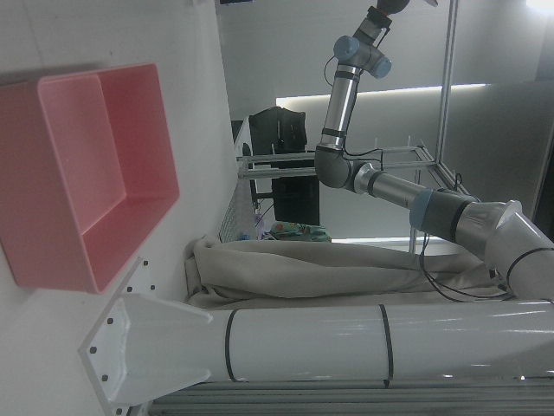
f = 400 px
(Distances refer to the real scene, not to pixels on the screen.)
Question: How far is the spot at pixel (15, 114) to the spot at pixel (97, 321)?
Answer: about 36.5 cm

Question: How far is the spot at pixel (521, 258) to the spot at pixel (270, 352)?
Answer: about 54.2 cm

Question: How far is the spot at pixel (305, 343) to the spot at pixel (192, 62)?
Answer: about 92.8 cm

